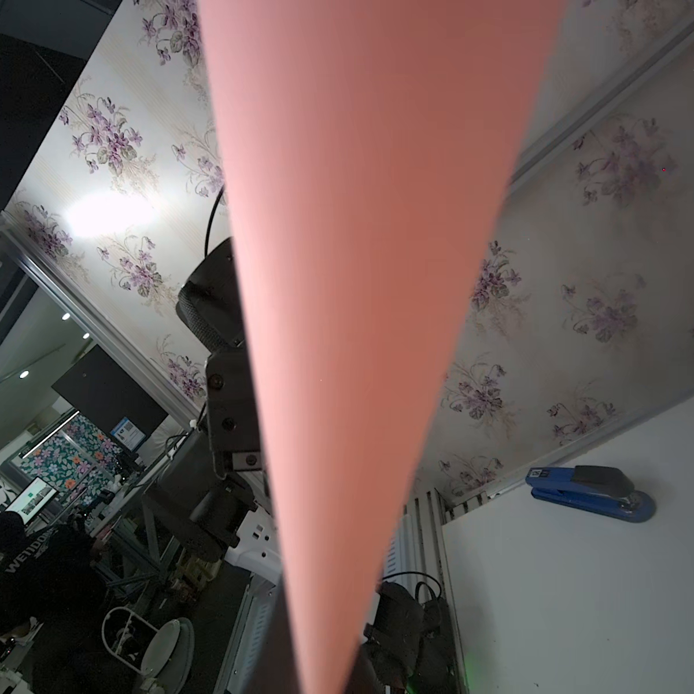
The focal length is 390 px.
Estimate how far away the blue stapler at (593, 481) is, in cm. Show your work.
Actual size ≈ 6.4 cm
Edge pixels: (586, 510), (597, 466)
Size in the image = √((597 - 586)² + (510 - 466)²) = 45 px
Depth = focal length × actual size / size in the image = 390 × 6.4 / 45 = 55.5 cm
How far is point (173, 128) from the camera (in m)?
0.624
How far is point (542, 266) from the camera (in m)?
0.611
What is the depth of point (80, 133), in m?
0.648
